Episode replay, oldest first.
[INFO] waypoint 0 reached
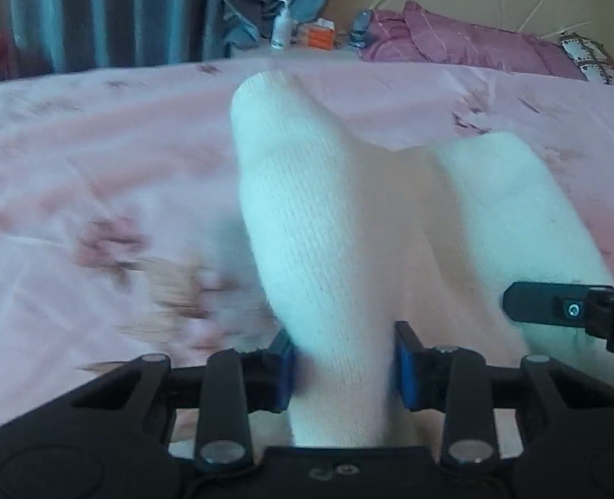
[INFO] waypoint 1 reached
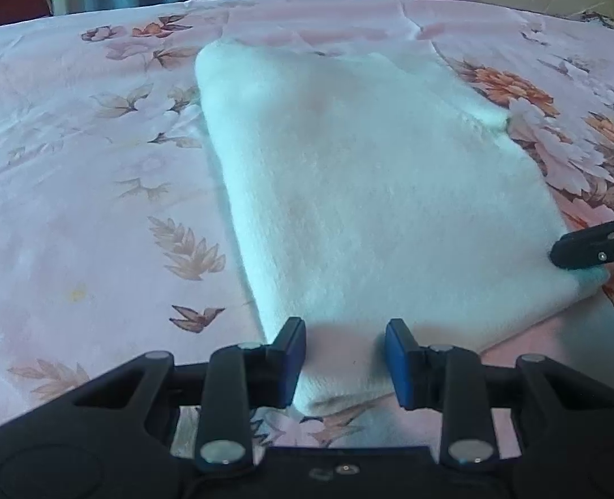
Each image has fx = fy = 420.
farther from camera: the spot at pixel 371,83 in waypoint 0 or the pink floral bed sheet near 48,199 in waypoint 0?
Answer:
the spot at pixel 371,83 in waypoint 0
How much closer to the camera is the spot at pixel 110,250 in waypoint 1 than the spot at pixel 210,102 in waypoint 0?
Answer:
17.9 cm
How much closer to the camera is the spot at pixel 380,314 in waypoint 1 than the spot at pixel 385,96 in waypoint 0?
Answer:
27.9 cm
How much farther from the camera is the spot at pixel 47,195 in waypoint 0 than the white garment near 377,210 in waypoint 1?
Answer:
8.7 cm
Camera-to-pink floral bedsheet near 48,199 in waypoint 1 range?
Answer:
22.2 cm
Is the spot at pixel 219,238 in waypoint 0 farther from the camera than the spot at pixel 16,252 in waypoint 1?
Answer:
yes
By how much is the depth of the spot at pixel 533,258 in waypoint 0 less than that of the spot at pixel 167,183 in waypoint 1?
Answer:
4.9 cm
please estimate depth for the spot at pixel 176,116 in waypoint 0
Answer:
36.1 cm
